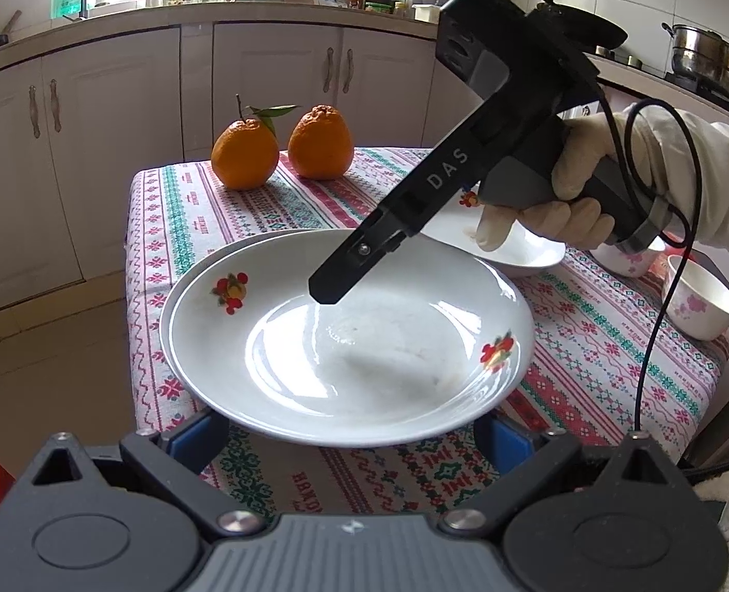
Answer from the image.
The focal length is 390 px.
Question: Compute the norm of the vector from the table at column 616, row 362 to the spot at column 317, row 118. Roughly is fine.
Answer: 40 centimetres

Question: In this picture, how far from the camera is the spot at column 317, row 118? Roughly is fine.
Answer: 42 centimetres

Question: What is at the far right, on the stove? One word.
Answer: Pot

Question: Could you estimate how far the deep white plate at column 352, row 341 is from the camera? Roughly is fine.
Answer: 19 centimetres

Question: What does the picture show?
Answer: A gripper is positioned at a white plate on a cloth-covered table in a kitchen, while a gloved hand holds a black device marked "DAS" over it.

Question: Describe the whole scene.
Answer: In a kitchen with pale cabinets, a table with a patterned cloth holds white dishes with floral decorations and two orange fruits. A gloved hand on the right holds a black device with a cable over the nearest plate. Dark gripper jaws with blue parts are visible along the bottom.

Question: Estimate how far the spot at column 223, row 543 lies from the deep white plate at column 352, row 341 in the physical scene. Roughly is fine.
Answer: 14 centimetres

